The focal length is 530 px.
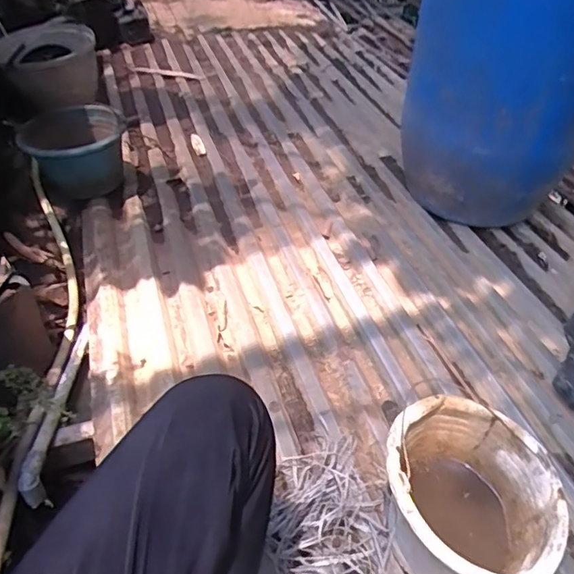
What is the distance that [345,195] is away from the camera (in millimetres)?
1438

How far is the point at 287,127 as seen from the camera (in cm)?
169.0

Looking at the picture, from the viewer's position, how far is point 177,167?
4.864 ft

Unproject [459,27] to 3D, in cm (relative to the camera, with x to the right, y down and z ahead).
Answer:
(38.5, -57.8, 116.3)

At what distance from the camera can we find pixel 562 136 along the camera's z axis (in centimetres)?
119.7

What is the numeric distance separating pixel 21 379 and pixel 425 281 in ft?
2.687

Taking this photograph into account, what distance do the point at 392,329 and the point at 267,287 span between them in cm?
28.7

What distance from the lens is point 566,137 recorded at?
119.9cm

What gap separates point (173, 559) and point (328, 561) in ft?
1.139

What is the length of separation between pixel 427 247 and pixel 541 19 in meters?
0.545

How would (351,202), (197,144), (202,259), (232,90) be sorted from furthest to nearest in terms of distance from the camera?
(232,90), (197,144), (351,202), (202,259)

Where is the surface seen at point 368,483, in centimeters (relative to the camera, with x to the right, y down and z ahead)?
(12.7, 30.5, 81.6)

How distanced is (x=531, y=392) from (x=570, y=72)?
70.0cm

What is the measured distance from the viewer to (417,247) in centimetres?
129.7

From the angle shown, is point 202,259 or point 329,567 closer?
point 329,567

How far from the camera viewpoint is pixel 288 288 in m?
1.168

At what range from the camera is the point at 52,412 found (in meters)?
0.873

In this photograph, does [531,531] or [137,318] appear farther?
[137,318]

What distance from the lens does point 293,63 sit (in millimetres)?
2089

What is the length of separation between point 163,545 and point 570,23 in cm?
119.0

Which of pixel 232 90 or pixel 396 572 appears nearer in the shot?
pixel 396 572

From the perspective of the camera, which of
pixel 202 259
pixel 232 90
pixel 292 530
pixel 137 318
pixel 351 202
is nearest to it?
pixel 292 530

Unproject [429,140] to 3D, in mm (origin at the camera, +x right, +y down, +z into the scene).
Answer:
(350, -360, 1284)
